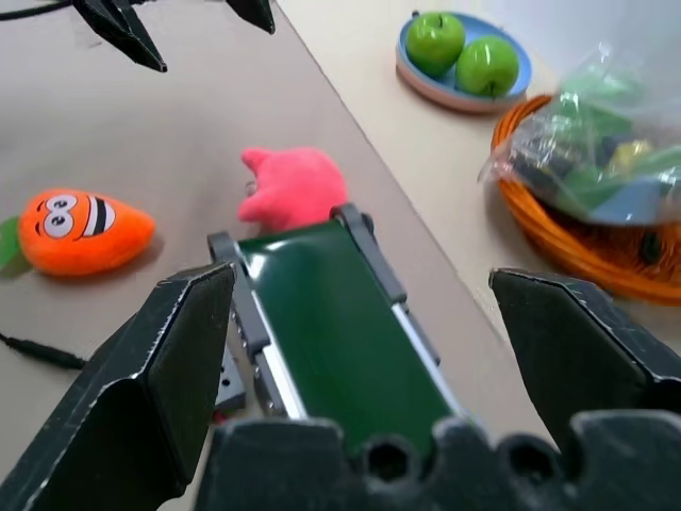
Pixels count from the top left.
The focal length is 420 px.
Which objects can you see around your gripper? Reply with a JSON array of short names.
["orange plush toy with a face", "pink plush toy", "small conveyor with a green belt", "plate with green apples", "orange woven basket", "clear plastic bag", "black cable"]
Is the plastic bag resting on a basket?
Yes, on a woven basket.
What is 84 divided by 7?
It's 12.
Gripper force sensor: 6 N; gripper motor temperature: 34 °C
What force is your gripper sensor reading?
6 N
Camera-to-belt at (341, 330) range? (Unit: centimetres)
Along the camera's viewing axis, the belt at (341, 330) is 26.2 centimeters out.
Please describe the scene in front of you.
A small conveyor with a green belt sits on a pale surface between the dark gripper fingers, with two plush toys nearby. Further back on the right are a plate of fruit and a woven basket with a clear plastic bag on it.
